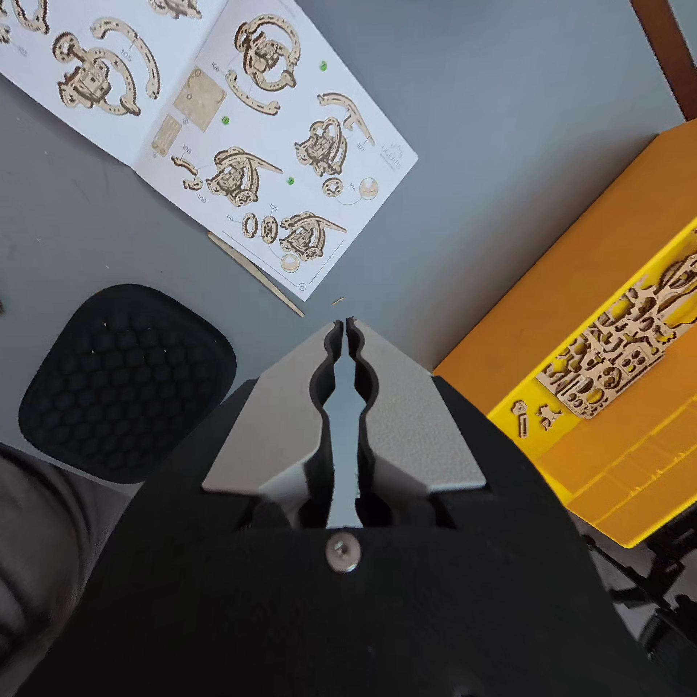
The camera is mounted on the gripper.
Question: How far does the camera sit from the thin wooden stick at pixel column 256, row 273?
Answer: 23.6 cm

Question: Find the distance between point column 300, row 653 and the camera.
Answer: 4.0 cm

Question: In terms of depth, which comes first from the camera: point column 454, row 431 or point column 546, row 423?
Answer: point column 454, row 431

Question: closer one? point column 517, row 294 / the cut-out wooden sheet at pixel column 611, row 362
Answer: point column 517, row 294

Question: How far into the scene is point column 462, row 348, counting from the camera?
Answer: 26.7 cm

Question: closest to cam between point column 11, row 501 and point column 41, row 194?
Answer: point column 41, row 194

